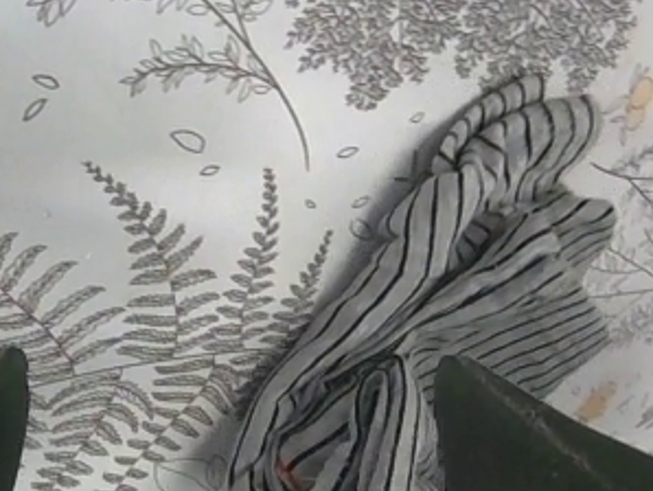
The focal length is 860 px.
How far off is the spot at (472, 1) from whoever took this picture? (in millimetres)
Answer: 207
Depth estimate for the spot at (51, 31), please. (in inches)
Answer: 5.8
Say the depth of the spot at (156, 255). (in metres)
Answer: 0.182
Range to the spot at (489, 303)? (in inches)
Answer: 9.3
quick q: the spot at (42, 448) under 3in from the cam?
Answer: no
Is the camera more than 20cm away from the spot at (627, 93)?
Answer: yes
